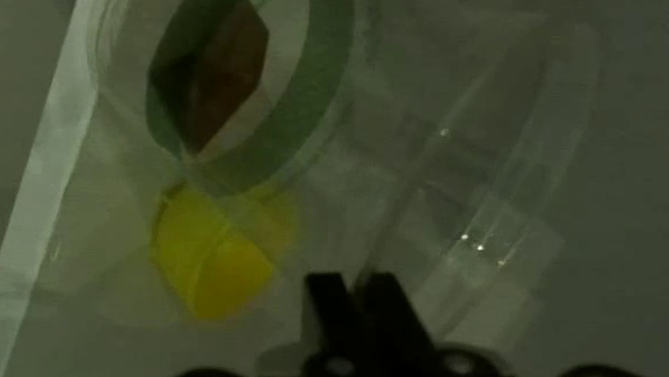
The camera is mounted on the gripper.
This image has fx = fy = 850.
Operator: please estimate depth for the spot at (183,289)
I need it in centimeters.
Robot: Somewhere near 30.4 centimeters.
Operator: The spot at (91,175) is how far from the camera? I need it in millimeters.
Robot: Around 265 millimeters.
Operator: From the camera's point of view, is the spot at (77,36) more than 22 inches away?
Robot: No
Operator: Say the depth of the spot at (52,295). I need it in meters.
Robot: About 0.285 meters from the camera.
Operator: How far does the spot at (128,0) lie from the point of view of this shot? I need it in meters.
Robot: The camera is 0.238 meters from the spot at (128,0).
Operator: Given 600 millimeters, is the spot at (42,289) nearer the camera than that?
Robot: Yes
